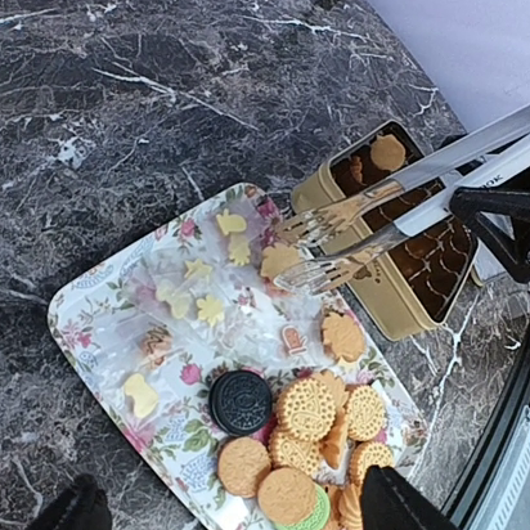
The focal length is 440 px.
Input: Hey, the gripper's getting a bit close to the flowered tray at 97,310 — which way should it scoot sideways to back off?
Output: right
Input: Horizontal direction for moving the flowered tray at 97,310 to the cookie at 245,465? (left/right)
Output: right
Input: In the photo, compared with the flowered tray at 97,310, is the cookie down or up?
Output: down
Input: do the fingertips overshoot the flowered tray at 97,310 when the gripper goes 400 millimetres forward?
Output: yes
